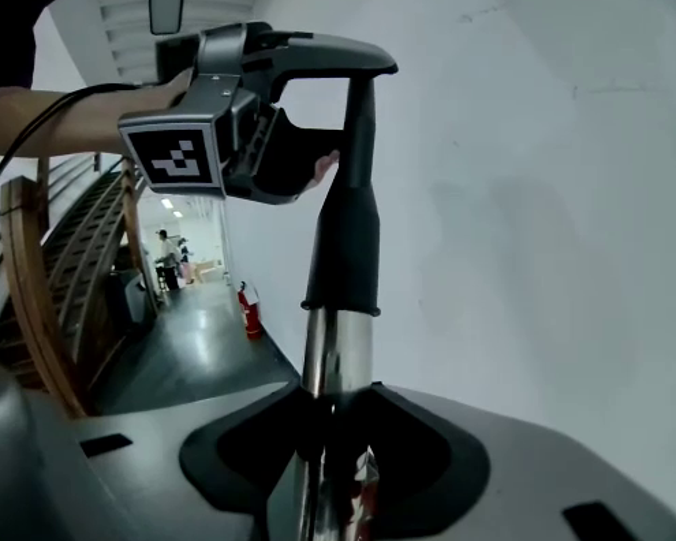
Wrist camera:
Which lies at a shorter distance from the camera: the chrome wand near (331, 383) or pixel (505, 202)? the chrome wand near (331, 383)
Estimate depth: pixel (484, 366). 9.2 in
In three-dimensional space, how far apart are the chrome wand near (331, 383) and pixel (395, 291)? 11.4 in
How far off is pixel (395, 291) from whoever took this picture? 14.1 in
